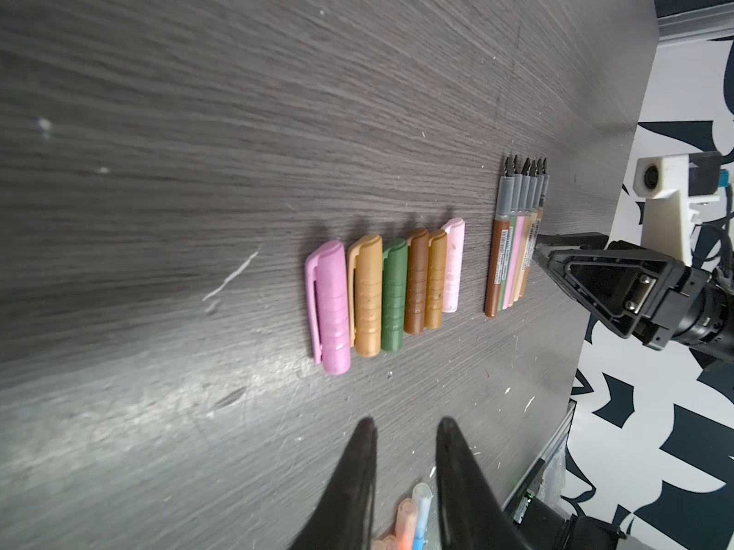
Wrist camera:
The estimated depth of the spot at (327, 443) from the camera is 17 centimeters.
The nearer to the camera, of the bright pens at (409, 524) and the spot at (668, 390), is the bright pens at (409, 524).
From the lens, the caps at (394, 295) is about 16 centimeters away.
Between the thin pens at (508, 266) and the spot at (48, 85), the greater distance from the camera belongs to the thin pens at (508, 266).
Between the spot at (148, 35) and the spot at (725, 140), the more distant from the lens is the spot at (725, 140).
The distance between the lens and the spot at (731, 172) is 45 centimeters.
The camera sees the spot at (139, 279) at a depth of 10 centimeters.
